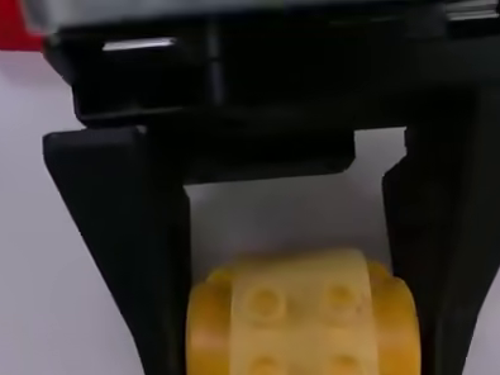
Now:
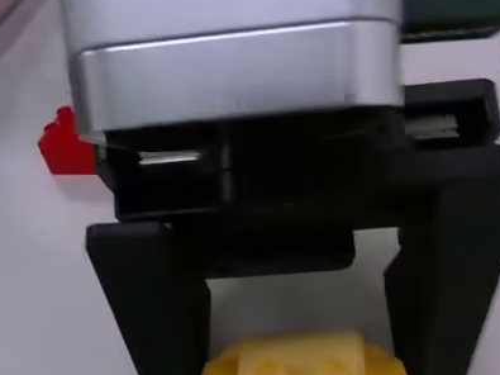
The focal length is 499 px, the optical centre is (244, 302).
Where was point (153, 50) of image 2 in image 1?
out of view
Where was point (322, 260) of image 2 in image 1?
[322, 163]
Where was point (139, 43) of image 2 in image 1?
out of view
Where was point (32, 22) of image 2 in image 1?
out of view
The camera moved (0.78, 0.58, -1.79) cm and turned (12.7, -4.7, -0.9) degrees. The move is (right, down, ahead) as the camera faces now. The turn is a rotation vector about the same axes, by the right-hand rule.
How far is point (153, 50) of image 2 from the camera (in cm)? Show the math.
Same point in image 1: out of view, so can't triangulate
Estimated depth ≈ 7.3 cm
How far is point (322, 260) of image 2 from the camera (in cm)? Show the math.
Same point in image 1: (322, 163)
Lens distortion: small
With the camera's turn undone = (322, 163) rotated by (-12.7, 4.7, 0.9) degrees = (362, 277)
Parallax in x = 362 − 322 = 40 px
Pixels from centre = 362 − 244 = 118 px
Depth = (focal length × move right − pixels from centre × move ahead) / parallax = (499 × 0.78 − 118 × (-1.79)) / 40 = (389.22 − (-211.22)) / 40 = 600.44 / 40 = 15.0 cm
